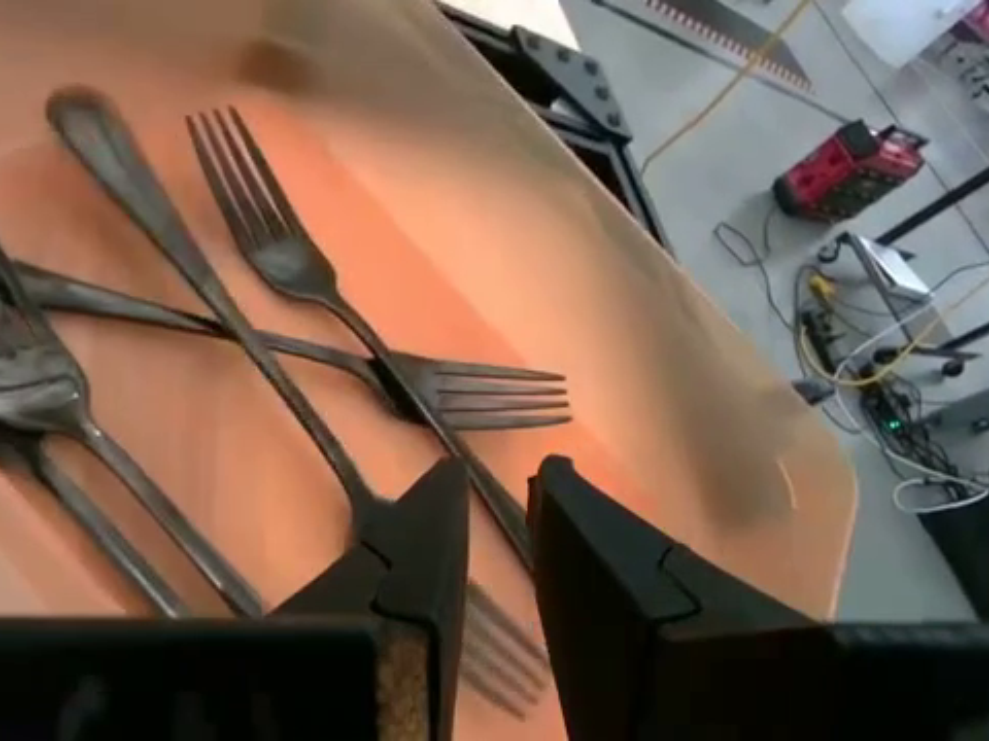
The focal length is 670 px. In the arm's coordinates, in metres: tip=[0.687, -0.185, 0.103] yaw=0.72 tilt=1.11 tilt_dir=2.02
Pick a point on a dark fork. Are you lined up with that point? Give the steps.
Dark fork: at (93, 132)
Spot straight below the gripper: (311, 633)
Gap right in the image ≈ -0.095 m
Gap up in the image ≈ 0.134 m
Image right, in the arm's axes = (cos(yaw), sin(yaw)) = (cos(0.72), sin(0.72)) = (0.752, 0.659)
Image up, in the arm's axes = (-sin(yaw), cos(yaw)) = (-0.659, 0.752)
Move = gap right · image right + gap up · image up = -0.095 · (0.752, 0.659) + 0.134 · (-0.659, 0.752) = (-0.160, 0.038) m
New position = tip + move = (0.687, -0.185) + (-0.160, 0.038) = (0.527, -0.147) m
Distance to move = √((-0.160)² + 0.038²) = 0.164 m
Lined up (within 0.02 m)? 0.164 ≥ 0.02, so no
